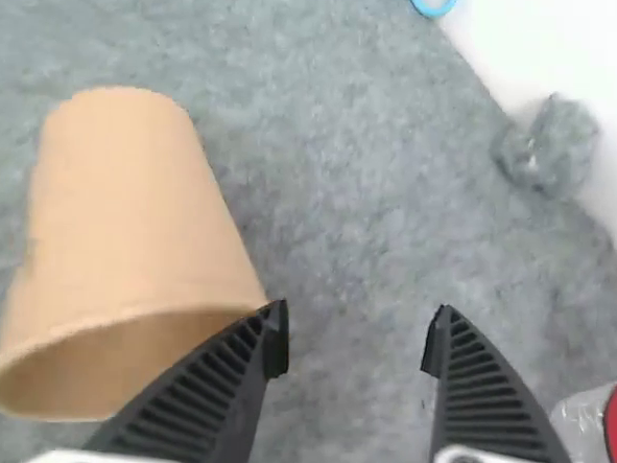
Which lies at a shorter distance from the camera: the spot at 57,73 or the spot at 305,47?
The spot at 57,73
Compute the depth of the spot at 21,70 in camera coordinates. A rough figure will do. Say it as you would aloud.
Twenty centimetres
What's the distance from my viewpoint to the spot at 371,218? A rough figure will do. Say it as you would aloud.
Twenty-two centimetres
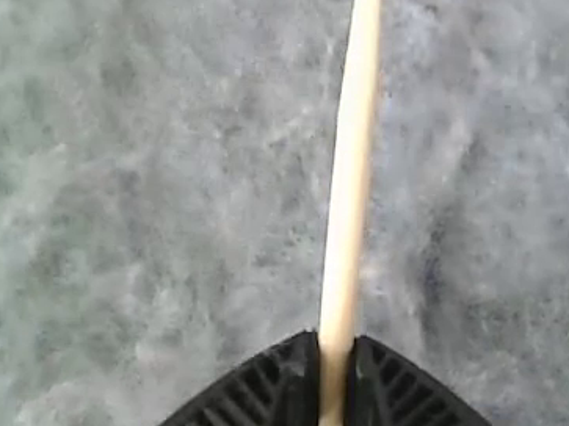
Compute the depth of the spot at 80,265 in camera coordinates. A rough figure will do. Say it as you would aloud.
Sixteen centimetres
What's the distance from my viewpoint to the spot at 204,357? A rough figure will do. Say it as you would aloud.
Fifteen centimetres
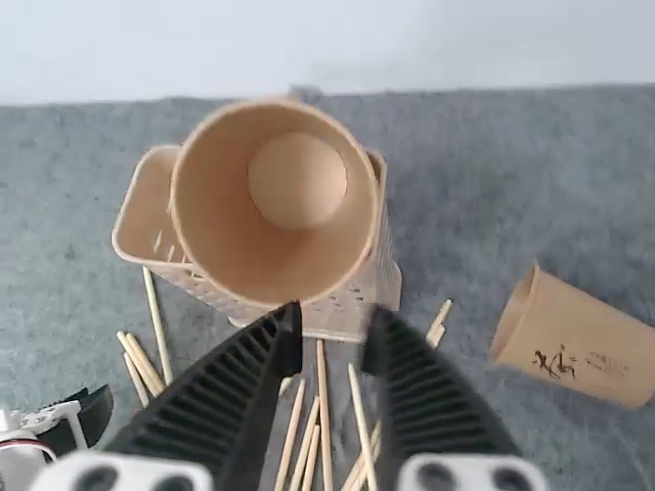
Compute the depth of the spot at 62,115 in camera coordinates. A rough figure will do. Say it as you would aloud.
Fifty-five centimetres
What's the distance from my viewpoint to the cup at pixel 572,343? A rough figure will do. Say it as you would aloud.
Twenty-eight centimetres
